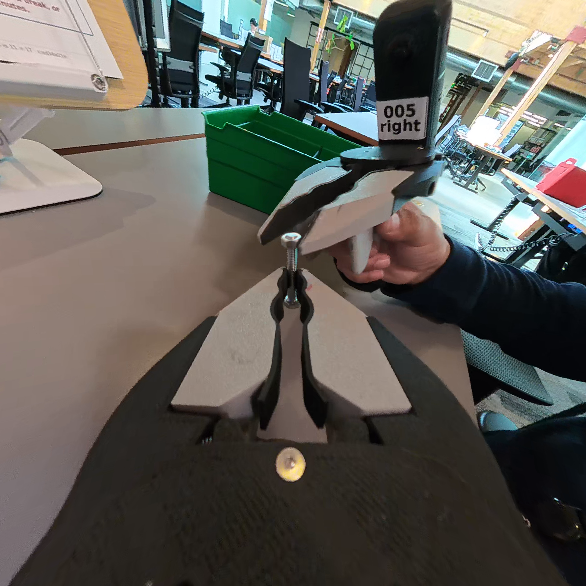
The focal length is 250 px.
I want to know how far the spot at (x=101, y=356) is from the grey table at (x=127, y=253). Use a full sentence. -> The spot at (x=101, y=356) and the grey table at (x=127, y=253) are 11.6 centimetres apart.
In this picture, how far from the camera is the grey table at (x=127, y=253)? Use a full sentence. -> From where the picture was taken, the grey table at (x=127, y=253) is about 24.6 centimetres away.
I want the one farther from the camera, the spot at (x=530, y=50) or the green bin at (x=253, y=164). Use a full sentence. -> Between the spot at (x=530, y=50) and the green bin at (x=253, y=164), the more distant from the lens is the spot at (x=530, y=50).
